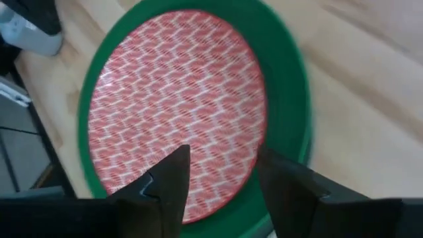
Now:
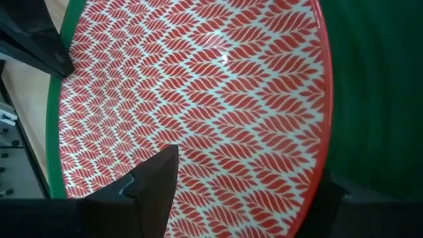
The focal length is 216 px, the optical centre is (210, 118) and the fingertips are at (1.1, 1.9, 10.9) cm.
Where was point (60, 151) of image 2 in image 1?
[89, 135]
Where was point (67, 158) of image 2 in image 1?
[95, 140]
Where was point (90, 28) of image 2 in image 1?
[124, 54]
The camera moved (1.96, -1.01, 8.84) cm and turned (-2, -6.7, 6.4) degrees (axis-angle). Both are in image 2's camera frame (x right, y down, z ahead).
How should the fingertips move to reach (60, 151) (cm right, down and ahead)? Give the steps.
In image 1: (89, 135)
Lens distortion: small
Corrected for the turn = (89, 135) rotated by (2, 6.7, -6.4) degrees = (123, 138)
Parallax in x = 123 − 60 = 63 px
Pixels from centre = 123 − 210 = -87 px
Depth = (focal length × move right − pixels from centre × move ahead) ÷ parallax = (216 × 1.96 − (-87) × 8.84) ÷ 63 = (423.36 − (-769.08)) ÷ 63 = 1192.44 ÷ 63 = 18.9 cm
Right of the camera ≈ -13.3 cm
Down from the camera ≈ 3.0 cm
From the fingertips = (right, down, depth) − fingertips = (-13.3, 3.0, 18.9) − (1.1, 1.9, 10.9) = (-14.4, 1.1, 8.0) cm
Would the fingertips close on that exact spot? no
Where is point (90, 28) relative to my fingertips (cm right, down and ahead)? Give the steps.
In image 1: (124, 54)
Lens distortion: small
Corrected for the turn = (124, 54) rotated by (2, 6.7, -6.4) degrees = (145, 57)
Parallax in x = 145 − 90 = 55 px
Pixels from centre = 145 − 210 = -65 px
Depth = (focal length × move right − pixels from centre × move ahead) ÷ parallax = (216 × 1.96 − (-65) × 8.84) ÷ 55 = (423.36 − (-574.6)) ÷ 55 = 997.96 ÷ 55 = 18.1 cm
Right of the camera ≈ -10.2 cm
Down from the camera ≈ -7.6 cm
From the fingertips = (right, down, depth) − fingertips = (-10.2, -7.6, 18.1) − (1.1, 1.9, 10.9) = (-11.3, -9.5, 7.2) cm
Would the fingertips close on that exact spot? no
